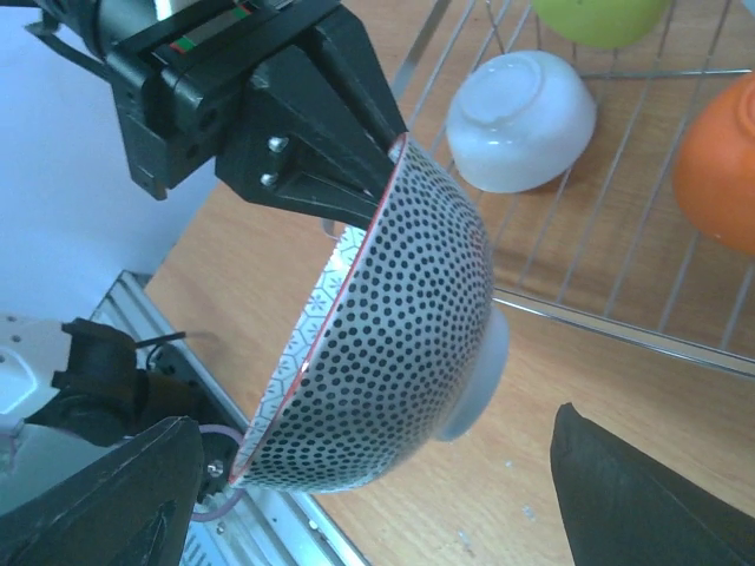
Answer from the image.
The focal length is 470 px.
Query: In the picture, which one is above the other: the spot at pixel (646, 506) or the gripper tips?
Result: The gripper tips
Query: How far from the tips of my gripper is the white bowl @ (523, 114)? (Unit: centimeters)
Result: 27.8 cm
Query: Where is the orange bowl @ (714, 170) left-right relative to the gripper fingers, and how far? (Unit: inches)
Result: Right by 6.9 in
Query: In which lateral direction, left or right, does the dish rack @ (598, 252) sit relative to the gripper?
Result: Right
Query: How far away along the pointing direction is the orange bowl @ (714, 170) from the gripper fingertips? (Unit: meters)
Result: 0.172 m
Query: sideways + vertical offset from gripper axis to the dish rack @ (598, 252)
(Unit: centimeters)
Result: Right by 15.4 cm; down by 5.2 cm
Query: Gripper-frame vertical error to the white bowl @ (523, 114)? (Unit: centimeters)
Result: Up by 3.6 cm
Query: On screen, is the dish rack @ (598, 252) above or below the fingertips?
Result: Above
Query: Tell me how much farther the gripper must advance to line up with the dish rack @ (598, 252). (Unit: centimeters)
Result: 22.9 cm
